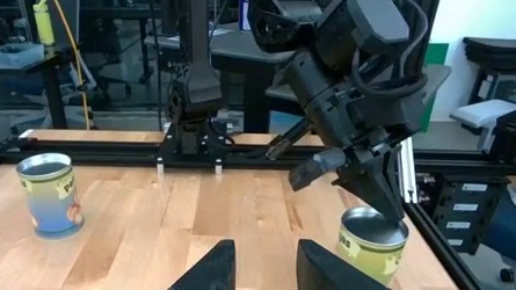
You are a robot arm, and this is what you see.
the cylindrical tin near [44, 168] depth ... 49 cm
point-to-point distance the cylindrical tin near [44, 168]–the can near [373, 237] ... 41 cm
the cylindrical tin near [44, 168] end-to-end length ... 12 cm
the can near [373, 237] camera depth ... 38 cm
